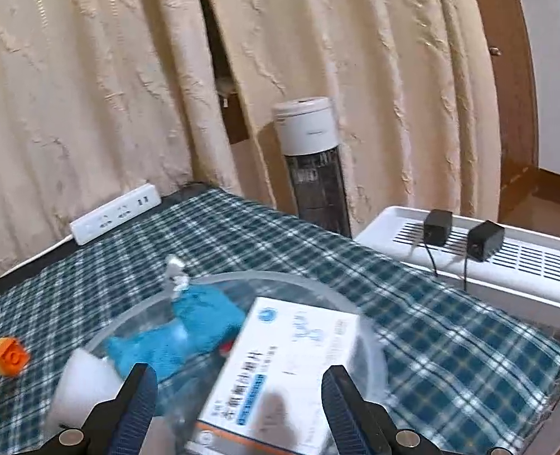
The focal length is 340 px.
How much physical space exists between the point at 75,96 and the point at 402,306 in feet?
2.041

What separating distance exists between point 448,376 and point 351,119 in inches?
28.73

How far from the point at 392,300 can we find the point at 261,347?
12.7cm

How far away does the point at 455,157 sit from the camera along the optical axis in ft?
3.124

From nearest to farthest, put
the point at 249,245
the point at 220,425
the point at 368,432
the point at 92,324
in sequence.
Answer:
1. the point at 368,432
2. the point at 220,425
3. the point at 92,324
4. the point at 249,245

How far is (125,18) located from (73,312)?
557 millimetres

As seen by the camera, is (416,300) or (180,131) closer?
(416,300)

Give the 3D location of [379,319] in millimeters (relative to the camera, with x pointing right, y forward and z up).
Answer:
(75, 243, -66)

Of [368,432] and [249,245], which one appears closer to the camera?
[368,432]

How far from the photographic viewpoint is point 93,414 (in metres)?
0.072

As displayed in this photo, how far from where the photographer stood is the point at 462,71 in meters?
0.918

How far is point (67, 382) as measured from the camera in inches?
6.99

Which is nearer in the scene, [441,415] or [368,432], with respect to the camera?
[368,432]

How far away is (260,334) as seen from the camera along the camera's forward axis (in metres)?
0.186

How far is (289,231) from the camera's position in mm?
405

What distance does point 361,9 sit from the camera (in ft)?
2.349

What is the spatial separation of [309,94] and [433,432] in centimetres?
69.2

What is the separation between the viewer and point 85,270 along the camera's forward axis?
0.460 metres

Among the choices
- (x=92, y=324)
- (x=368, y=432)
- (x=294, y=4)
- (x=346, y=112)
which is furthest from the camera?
(x=346, y=112)

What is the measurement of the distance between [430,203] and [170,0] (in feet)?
2.897

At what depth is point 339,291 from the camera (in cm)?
28.6

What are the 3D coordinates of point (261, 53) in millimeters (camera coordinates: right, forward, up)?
(-29, 687, 385)

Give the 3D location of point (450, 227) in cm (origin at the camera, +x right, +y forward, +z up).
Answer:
(29.5, 54.5, 0.9)
